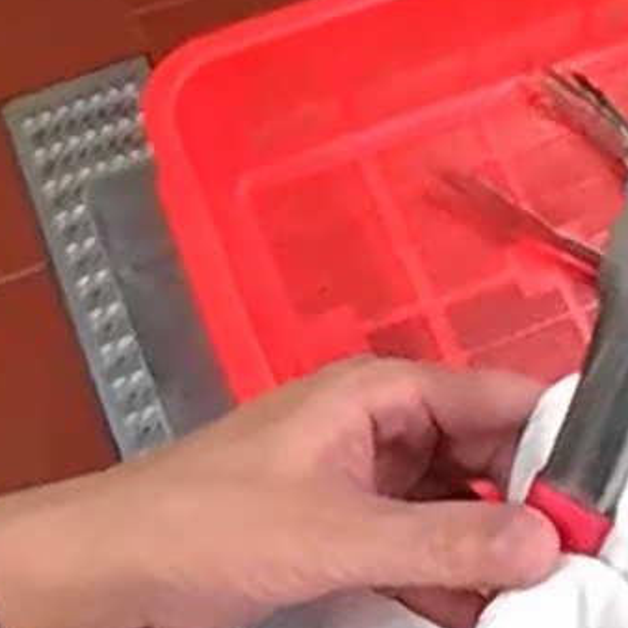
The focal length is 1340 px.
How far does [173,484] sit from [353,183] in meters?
0.46

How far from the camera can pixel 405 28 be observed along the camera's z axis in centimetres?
77.5

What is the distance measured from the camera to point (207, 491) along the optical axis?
1.197ft

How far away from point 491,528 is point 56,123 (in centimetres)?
142.4

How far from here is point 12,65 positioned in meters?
1.91

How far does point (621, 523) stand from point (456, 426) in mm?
69

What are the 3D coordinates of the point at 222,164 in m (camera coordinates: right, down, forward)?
(-0.053, -0.088, 0.782)

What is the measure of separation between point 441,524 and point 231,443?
2.55 inches

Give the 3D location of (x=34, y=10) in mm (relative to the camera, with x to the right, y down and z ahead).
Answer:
(-390, -426, 1877)

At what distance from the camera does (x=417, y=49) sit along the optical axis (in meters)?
0.79

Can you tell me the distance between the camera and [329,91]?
2.592 ft

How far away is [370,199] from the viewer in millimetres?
797

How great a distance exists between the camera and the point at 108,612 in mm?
387

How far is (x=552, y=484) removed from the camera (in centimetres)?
34.4

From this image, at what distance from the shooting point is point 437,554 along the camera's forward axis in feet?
1.14

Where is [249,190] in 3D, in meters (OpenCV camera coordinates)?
(-0.038, -0.074, 0.799)
